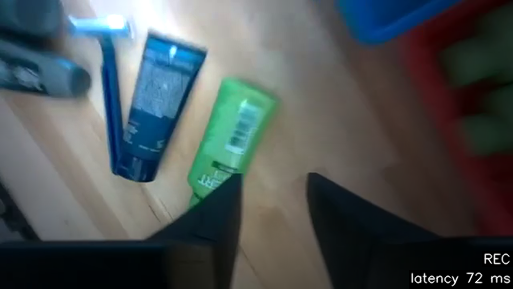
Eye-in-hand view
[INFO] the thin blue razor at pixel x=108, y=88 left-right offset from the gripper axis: Left by 4.8 inches
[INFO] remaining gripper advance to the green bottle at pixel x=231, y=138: 2.2 inches
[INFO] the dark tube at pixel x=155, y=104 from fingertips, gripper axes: Left by 3.2 inches, up by 0.7 inches and forward by 3.3 inches
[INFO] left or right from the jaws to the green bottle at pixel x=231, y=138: Left
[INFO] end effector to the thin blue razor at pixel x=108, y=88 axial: 4.1 inches
